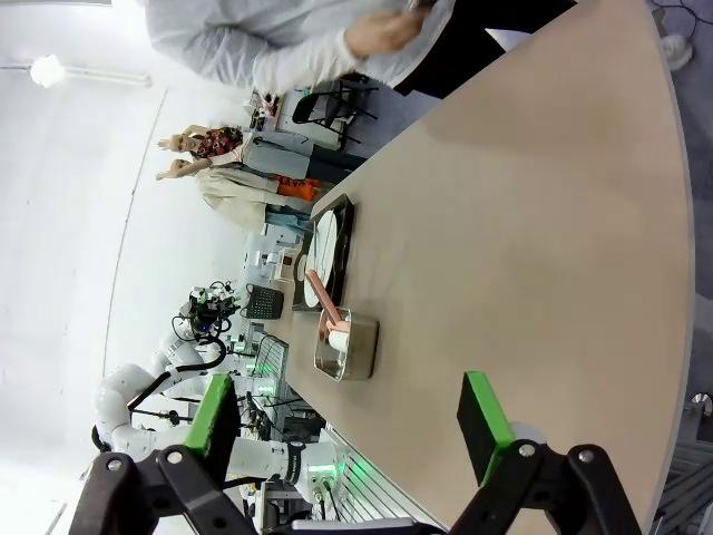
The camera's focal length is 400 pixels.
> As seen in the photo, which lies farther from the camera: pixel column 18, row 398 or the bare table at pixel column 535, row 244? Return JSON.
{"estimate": "pixel column 18, row 398"}
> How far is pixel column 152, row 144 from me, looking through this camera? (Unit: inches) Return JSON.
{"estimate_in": 162.8}
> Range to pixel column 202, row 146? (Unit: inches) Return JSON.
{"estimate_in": 108.8}
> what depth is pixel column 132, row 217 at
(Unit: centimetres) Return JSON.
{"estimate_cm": 398.4}
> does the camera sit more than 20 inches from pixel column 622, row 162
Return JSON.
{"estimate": false}
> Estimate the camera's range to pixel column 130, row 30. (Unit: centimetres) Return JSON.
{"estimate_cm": 336.0}
